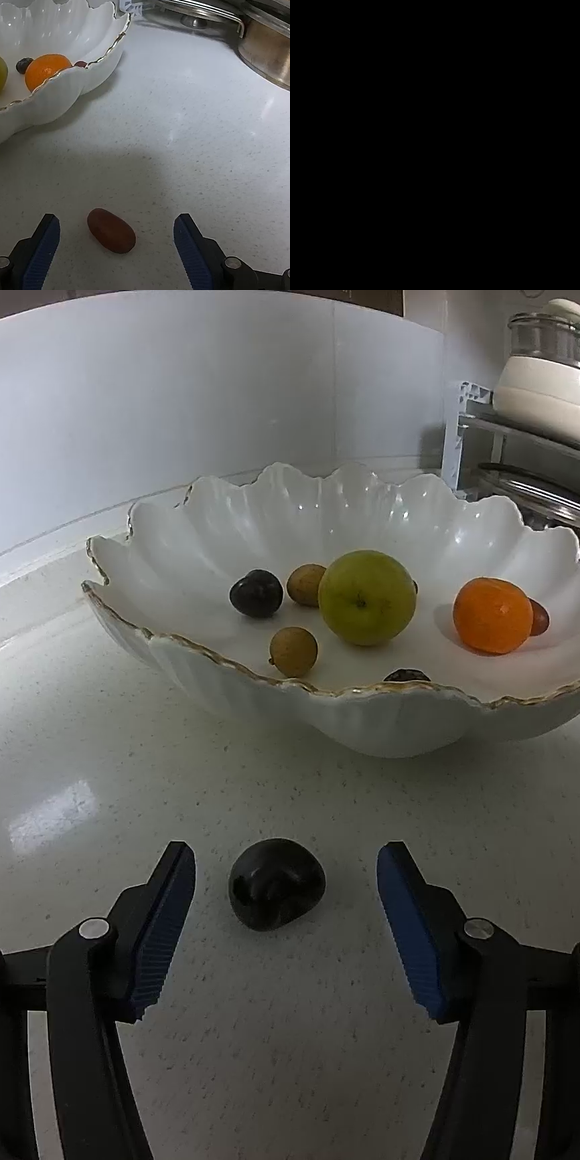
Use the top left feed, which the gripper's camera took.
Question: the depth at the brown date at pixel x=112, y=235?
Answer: About 12.1 cm

